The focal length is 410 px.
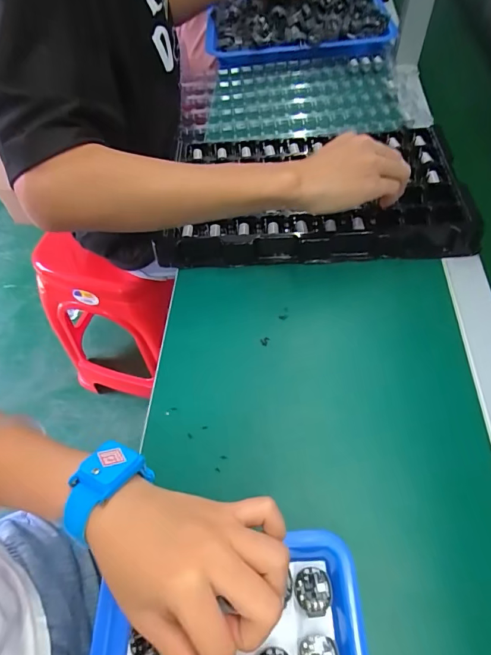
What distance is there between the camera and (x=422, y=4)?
0.62 metres

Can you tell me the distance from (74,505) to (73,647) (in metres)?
0.20

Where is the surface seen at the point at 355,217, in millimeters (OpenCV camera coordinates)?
(126, -126, 473)

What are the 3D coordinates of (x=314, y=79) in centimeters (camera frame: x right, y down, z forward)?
(11.1, -40.2, 66.8)

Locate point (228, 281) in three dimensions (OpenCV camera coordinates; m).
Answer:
(-0.019, -0.051, 0.455)

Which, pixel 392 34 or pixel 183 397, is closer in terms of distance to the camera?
pixel 183 397

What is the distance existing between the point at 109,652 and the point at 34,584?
0.398ft

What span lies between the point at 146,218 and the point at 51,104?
11.7cm

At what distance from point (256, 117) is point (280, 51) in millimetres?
156

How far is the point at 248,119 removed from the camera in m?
0.62

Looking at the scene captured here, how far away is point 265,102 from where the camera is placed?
0.64 meters

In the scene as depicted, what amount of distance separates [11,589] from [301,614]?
0.24m

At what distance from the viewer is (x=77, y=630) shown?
37.0 cm

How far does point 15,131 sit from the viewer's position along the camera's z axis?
0.34 m

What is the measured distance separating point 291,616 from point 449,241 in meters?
0.39

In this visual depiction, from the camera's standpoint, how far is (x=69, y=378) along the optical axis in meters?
1.21

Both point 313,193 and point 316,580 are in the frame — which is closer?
point 316,580

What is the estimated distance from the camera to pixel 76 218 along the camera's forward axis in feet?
1.22

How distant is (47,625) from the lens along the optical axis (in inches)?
13.30

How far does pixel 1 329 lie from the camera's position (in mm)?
1267

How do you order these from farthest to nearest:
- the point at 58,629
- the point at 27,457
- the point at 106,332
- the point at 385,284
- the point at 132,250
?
1. the point at 106,332
2. the point at 132,250
3. the point at 385,284
4. the point at 58,629
5. the point at 27,457

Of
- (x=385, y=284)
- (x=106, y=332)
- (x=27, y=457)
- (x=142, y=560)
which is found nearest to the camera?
(x=142, y=560)

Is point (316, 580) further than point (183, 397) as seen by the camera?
No
